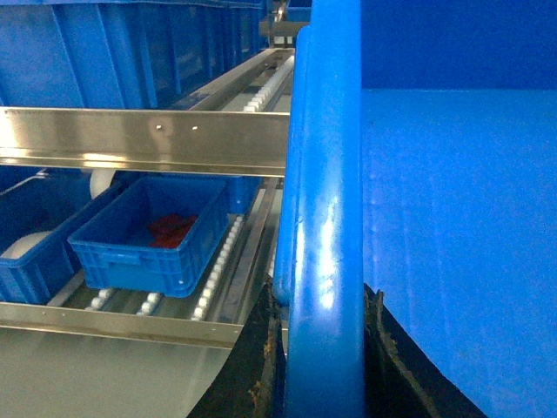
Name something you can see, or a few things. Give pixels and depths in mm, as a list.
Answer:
- smaller blue bin [148, 234]: 1221 mm

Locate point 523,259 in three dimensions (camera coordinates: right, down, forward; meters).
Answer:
(0.156, 0.028, 0.231)

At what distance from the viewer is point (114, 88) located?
51.5cm

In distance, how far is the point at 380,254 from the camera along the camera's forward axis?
8.64 inches

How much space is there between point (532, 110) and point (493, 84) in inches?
1.50

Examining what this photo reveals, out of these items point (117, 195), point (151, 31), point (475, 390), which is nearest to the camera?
point (475, 390)

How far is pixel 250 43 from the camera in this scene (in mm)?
1180

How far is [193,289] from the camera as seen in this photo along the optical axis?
3.511 ft

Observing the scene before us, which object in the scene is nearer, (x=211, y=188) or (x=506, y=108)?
(x=506, y=108)

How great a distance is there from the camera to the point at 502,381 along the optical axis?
0.671 ft

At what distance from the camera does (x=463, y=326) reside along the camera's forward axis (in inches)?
8.61

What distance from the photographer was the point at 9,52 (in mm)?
505

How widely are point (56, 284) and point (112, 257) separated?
8.54 inches

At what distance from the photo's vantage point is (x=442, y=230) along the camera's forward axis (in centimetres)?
25.0

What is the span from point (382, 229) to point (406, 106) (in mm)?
101

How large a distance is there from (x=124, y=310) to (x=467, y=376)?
0.980 metres

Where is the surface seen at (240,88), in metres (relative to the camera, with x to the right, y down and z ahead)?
(-0.106, -0.299, 0.808)

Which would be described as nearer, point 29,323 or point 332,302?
point 332,302
